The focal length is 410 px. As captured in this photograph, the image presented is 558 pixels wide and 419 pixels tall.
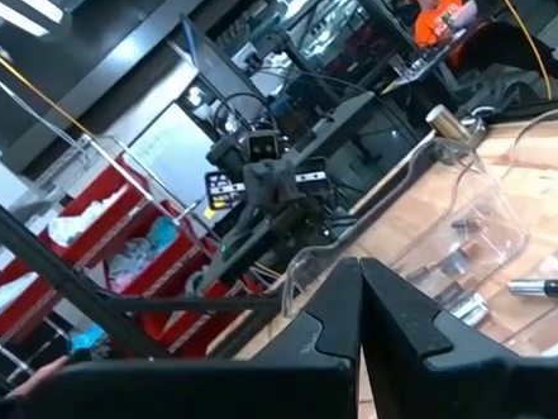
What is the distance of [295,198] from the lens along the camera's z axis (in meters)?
0.62

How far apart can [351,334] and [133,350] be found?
0.78m

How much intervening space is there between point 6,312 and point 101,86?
1520 millimetres

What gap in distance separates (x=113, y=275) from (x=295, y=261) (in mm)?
1968

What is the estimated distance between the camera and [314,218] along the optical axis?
774mm

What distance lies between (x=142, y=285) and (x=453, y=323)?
252.8cm

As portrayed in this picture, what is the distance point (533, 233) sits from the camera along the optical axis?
1.267ft

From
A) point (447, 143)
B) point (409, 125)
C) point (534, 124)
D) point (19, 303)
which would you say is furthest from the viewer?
point (409, 125)

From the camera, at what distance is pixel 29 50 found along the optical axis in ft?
9.45

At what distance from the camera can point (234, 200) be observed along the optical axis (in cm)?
60.6

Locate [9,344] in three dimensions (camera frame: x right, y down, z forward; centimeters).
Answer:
(-153.1, 77.3, 250.9)

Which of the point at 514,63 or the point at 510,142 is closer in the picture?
the point at 510,142

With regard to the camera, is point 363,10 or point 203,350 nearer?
point 203,350

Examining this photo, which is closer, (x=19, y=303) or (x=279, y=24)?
(x=19, y=303)

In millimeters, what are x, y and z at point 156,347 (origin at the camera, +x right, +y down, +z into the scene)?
(-220, 250, 774)

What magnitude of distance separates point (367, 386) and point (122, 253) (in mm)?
2349

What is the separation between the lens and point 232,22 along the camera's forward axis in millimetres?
3078

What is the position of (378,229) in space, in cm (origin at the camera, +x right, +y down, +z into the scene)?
(17.6, 3.5, 71.1)

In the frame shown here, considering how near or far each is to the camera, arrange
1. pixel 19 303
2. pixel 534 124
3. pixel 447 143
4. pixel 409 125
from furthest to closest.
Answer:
1. pixel 409 125
2. pixel 19 303
3. pixel 447 143
4. pixel 534 124

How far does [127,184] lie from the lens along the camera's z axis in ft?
7.36

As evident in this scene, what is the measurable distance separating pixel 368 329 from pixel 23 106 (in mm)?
3371

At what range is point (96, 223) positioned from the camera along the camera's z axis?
2.30 m

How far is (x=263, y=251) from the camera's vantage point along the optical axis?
1.20 meters
